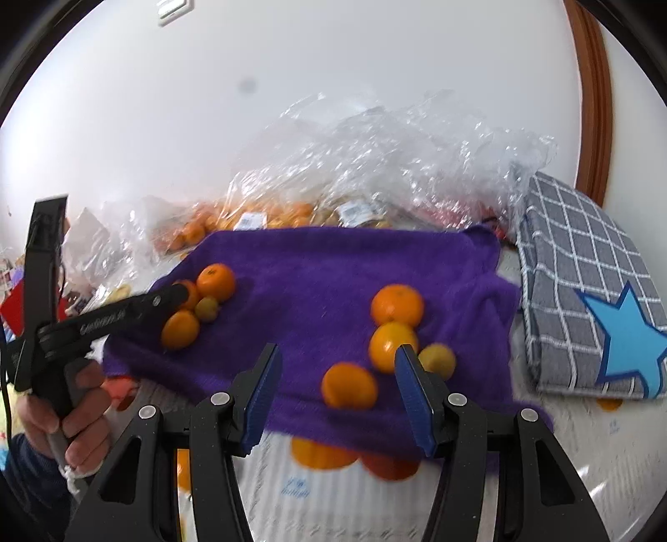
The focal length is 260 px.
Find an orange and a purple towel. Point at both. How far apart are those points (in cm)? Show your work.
Orange: pixel (397, 302), depth ~ 19.2 cm
Purple towel: pixel (307, 284), depth ~ 26.6 cm
Gap in the image plane ~ 7.8 cm
Depth gap = 26.6 - 19.2 = 7.4 cm
Total distance = sqrt(gap in the image plane**2 + depth gap**2) = sqrt(7.8**2 + 7.4**2) = 10.8 cm
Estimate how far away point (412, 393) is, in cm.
8.7
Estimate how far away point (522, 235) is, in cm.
23.4
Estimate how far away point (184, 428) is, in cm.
5.9
